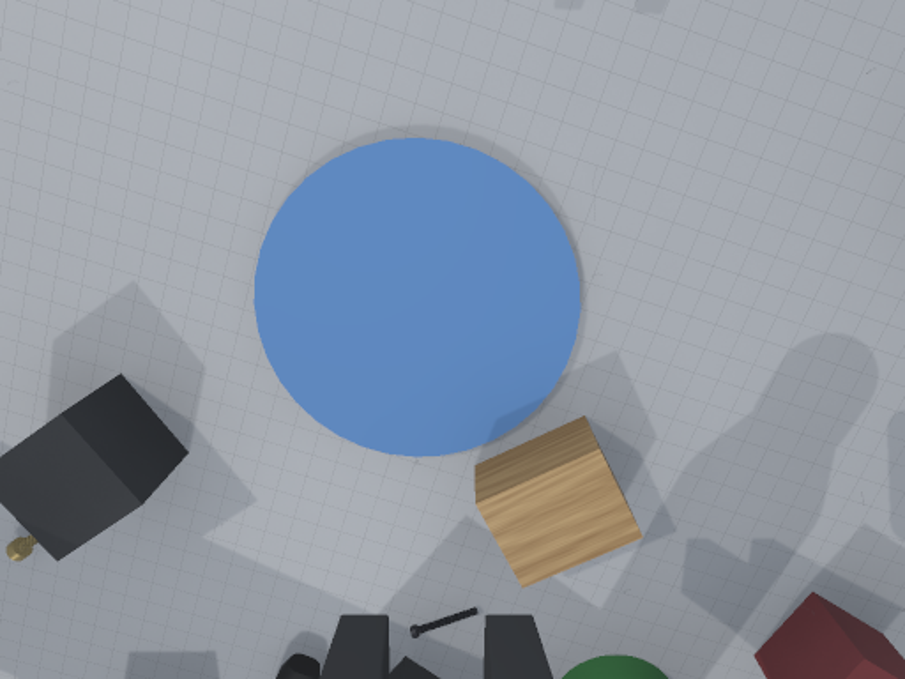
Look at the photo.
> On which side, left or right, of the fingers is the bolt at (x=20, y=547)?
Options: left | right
left
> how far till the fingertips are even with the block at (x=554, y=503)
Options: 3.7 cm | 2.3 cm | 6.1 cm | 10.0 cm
10.0 cm
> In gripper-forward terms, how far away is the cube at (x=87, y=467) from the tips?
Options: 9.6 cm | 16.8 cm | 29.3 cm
9.6 cm
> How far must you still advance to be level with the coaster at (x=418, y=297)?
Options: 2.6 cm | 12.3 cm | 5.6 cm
12.3 cm
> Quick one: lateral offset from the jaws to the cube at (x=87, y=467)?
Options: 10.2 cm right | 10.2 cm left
10.2 cm left
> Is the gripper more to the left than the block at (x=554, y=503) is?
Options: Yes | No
Yes
